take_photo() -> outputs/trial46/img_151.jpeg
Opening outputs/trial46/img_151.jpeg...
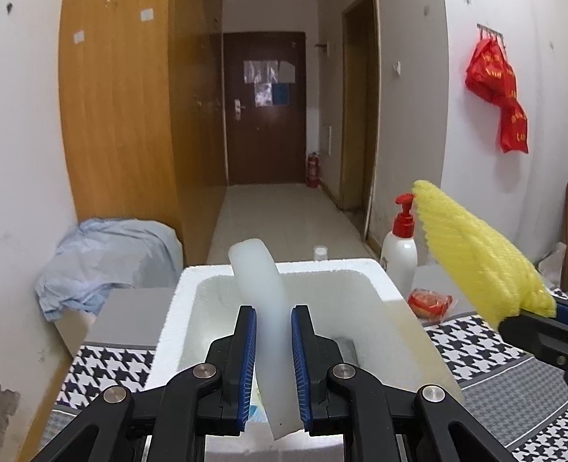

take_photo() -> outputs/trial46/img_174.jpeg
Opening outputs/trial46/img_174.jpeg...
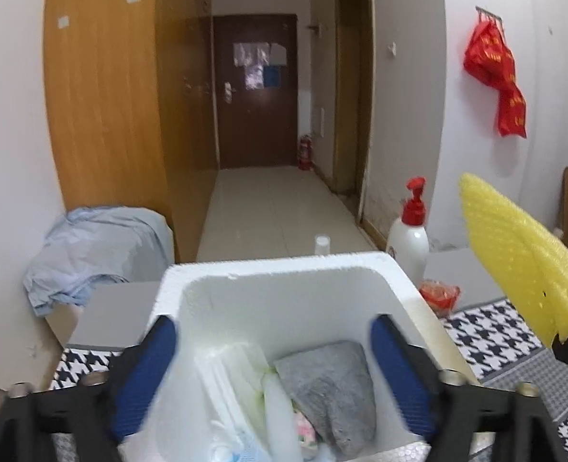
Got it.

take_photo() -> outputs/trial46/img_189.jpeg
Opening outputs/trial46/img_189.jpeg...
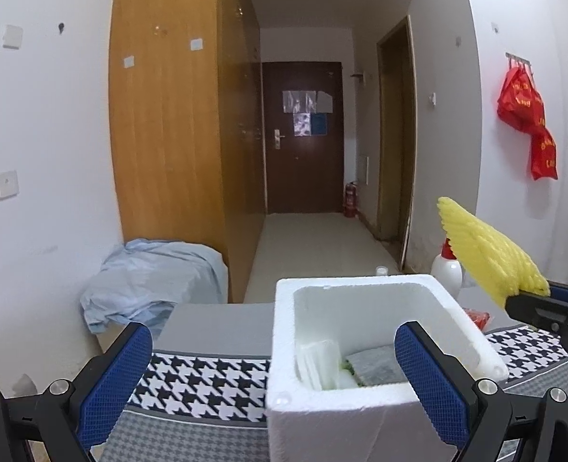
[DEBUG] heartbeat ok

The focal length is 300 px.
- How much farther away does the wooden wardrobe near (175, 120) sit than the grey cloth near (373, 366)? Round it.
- Around 0.96 m, I think.
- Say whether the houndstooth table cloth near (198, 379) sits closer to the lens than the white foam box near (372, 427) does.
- nope
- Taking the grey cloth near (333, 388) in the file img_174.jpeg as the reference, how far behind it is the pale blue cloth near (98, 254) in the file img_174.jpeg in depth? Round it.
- Roughly 0.73 m farther from the camera.
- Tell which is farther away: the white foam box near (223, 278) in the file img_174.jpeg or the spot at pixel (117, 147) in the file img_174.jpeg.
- The spot at pixel (117, 147) in the file img_174.jpeg is the farther one.
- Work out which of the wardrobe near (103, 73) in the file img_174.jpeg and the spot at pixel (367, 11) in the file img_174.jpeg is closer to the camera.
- The wardrobe near (103, 73) in the file img_174.jpeg is the nearer one.
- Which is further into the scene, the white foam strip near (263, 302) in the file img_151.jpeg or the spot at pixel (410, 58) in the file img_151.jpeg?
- The spot at pixel (410, 58) in the file img_151.jpeg is more distant.
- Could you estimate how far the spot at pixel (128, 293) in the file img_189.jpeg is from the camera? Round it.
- Estimated at 1.03 m.
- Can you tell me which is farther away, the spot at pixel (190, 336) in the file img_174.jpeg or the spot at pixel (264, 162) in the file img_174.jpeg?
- Farther: the spot at pixel (264, 162) in the file img_174.jpeg
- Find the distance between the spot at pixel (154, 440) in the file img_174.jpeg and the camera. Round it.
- About 0.09 m from the camera.
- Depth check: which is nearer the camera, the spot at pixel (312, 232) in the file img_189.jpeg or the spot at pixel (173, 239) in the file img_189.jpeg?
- The spot at pixel (173, 239) in the file img_189.jpeg is closer.
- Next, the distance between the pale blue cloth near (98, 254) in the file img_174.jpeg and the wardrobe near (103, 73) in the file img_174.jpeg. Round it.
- About 0.77 m apart.
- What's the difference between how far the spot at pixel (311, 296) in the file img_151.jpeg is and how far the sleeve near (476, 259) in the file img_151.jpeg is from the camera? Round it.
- My estimate is 0.15 m.
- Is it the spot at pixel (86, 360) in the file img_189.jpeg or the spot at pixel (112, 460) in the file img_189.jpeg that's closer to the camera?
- The spot at pixel (112, 460) in the file img_189.jpeg sits closer.
